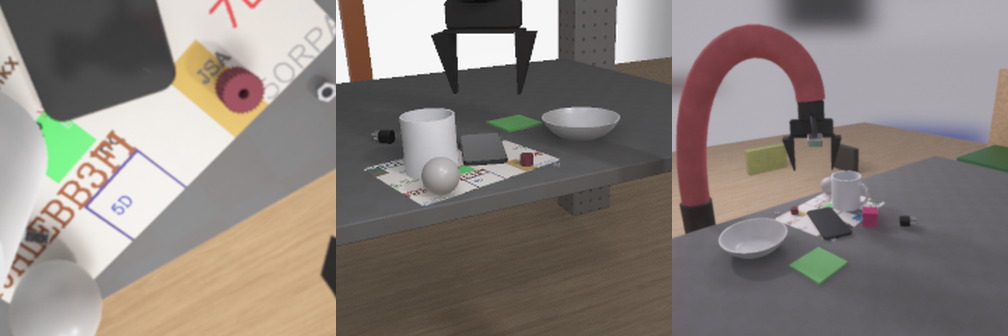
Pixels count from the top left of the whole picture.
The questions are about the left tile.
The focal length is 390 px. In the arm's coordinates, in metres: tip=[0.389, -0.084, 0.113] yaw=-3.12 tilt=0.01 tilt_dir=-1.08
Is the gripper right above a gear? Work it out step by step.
Gear: at (236, 82)
Going straight down, the gripper lands at: (131, 113)
Error right in the image ≈ 0.053 m
Error up in the image ≈ 0.024 m
Image right, in the arm's axes = (cos(yaw), sin(yaw)) = (cos(-3.12), sin(-3.12)) = (-1.000, -0.022)
Image up, in the arm's axes = (-sin(yaw), cos(yaw)) = (0.022, -1.000)
Move = error right · image right + error up · image up = 0.053 · (-1.000, -0.022) + 0.024 · (0.022, -1.000) = (-0.052, -0.025) m
Target = tip + move = (0.389, -0.084) + (-0.052, -0.025) = (0.337, -0.109) m
Distance to move = √((-0.052)² + (-0.025)²) = 0.058 m
Lined up (within 0.02 m)? 0.058 ≥ 0.02, so no
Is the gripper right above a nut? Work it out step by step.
Nut: at (327, 94)
Going straight down, the gripper lands at: (131, 113)
Error right in the image ≈ 0.111 m
Error up in the image ≈ 0.014 m
Image right, in the arm's axes = (cos(yaw), sin(yaw)) = (cos(-3.12), sin(-3.12)) = (-1.000, -0.022)
Image up, in the arm's axes = (-sin(yaw), cos(yaw)) = (0.022, -1.000)
Move = error right · image right + error up · image up = 0.111 · (-1.000, -0.022) + 0.014 · (0.022, -1.000) = (-0.111, -0.016) m
Target = tip + move = (0.389, -0.084) + (-0.111, -0.016) = (0.278, -0.100) m
Distance to move = √((-0.111)² + (-0.016)²) = 0.112 m
Lined up (within 0.02 m)? 0.112 ≥ 0.02, so no
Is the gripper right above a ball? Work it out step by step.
Ball: at (55, 309)
Going straight down, the gripper lands at: (131, 113)
Error right in the image ≈ -0.041 m
Error up in the image ≈ -0.100 m
Image right, in the arm's axes = (cos(yaw), sin(yaw)) = (cos(-3.12), sin(-3.12)) = (-1.000, -0.022)
Image up, in the arm's axes = (-sin(yaw), cos(yaw)) = (0.022, -1.000)
Move = error right · image right + error up · image up = -0.041 · (-1.000, -0.022) + (-0.100) · (0.022, -1.000) = (0.039, 0.101) m
Target = tip + move = (0.389, -0.084) + (0.039, 0.101) = (0.428, 0.017) m
Distance to move = √(0.039² + 0.101²) = 0.108 m
Lined up (within 0.02 m)? 0.108 ≥ 0.02, so no
